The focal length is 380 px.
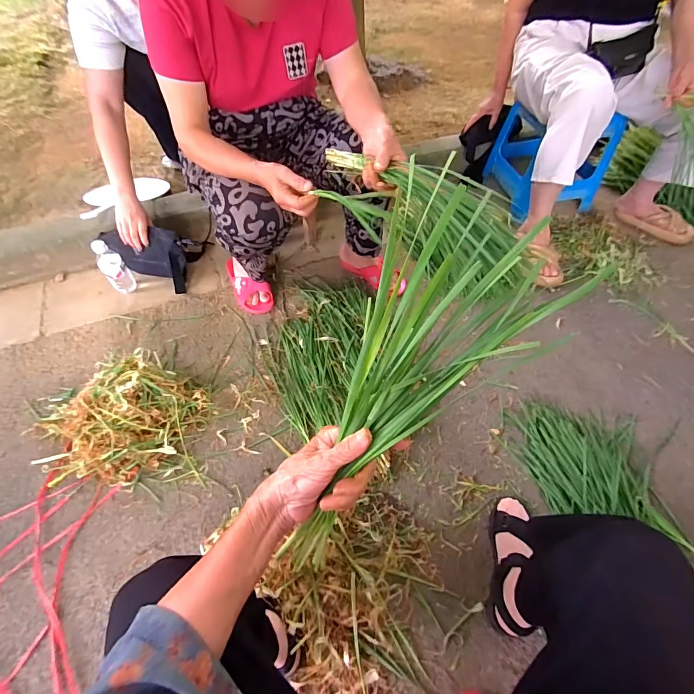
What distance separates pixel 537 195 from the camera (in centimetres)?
109.0

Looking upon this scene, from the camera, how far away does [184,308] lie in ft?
3.70

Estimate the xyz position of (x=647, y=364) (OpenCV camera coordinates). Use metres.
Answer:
(0.795, 0.045, 0.998)

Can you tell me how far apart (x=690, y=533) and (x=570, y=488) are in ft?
0.86

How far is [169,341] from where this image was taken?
1055 millimetres

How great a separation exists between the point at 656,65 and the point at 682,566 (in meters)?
1.21

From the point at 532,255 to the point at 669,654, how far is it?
1017 mm

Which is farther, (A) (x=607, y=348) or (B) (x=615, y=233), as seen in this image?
(B) (x=615, y=233)

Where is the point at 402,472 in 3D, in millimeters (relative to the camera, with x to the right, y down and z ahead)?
(123, 278, 834)

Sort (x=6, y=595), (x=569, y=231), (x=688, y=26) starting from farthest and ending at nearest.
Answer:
(x=569, y=231) > (x=688, y=26) > (x=6, y=595)

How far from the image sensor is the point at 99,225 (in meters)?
1.15

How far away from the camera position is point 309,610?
64.7cm

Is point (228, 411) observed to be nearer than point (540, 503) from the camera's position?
No

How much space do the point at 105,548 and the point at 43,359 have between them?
1.873 ft

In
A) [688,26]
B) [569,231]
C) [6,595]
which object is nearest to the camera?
[6,595]

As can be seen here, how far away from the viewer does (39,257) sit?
3.773 feet

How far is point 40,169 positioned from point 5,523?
1.28 m

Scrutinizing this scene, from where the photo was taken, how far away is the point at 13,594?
0.72 meters

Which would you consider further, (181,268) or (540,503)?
(181,268)

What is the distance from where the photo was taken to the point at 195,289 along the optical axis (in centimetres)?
118.0

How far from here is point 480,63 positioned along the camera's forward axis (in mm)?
2023

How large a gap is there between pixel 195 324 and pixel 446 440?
75.3 centimetres

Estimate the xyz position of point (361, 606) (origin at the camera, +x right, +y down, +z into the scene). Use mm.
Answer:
(26, 470, 683)
